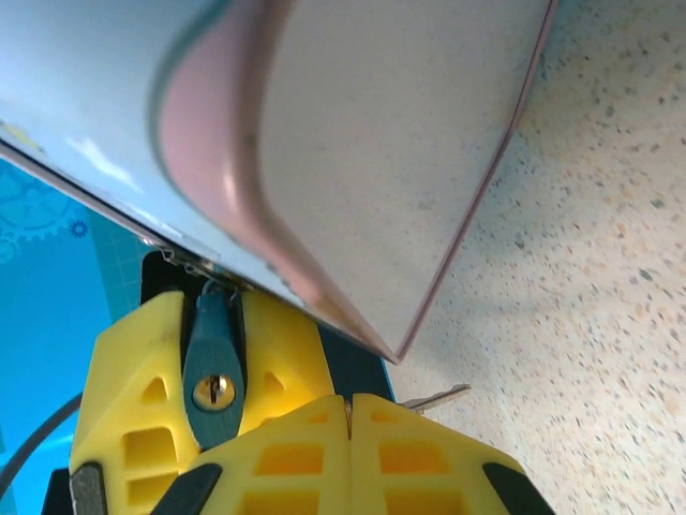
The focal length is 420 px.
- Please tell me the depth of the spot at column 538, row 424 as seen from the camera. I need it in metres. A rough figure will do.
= 0.24
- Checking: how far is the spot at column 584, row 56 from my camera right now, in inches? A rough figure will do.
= 6
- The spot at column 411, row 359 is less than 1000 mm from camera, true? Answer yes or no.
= Yes.
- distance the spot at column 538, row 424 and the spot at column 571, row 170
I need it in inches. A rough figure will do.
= 6
